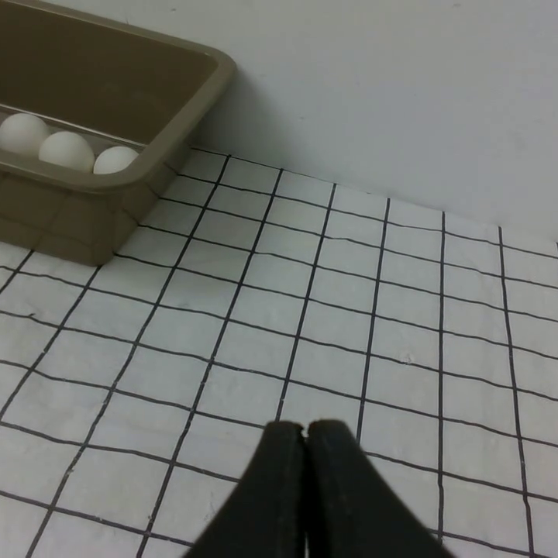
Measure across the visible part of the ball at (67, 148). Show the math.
Real size ≈ 3.7 cm
Edge pixels: (43, 142), (93, 156)
Size in the image = √((93 - 43)² + (156 - 142)²) = 52 px
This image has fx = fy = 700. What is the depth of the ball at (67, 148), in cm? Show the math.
Distance = focal length · real size / size in the image = 700 · 3.7 / 52 = 49.8 cm
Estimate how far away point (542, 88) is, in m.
0.517
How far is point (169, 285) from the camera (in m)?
0.479
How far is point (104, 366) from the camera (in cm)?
41.6
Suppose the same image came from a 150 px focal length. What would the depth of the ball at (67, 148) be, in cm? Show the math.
Distance = focal length · real size / size in the image = 150 · 3.7 / 52 = 10.7 cm
